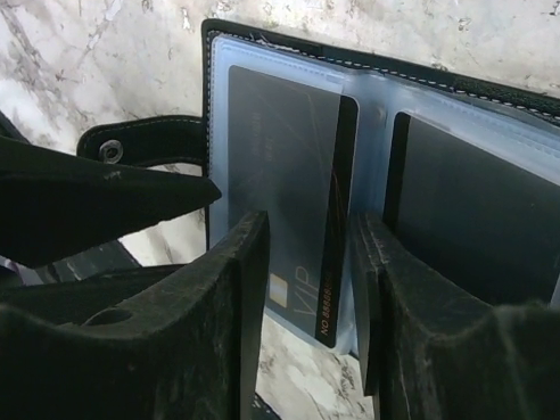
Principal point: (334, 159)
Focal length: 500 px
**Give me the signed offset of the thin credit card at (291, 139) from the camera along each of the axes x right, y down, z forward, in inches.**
(-0.5, -0.2, 6.0)

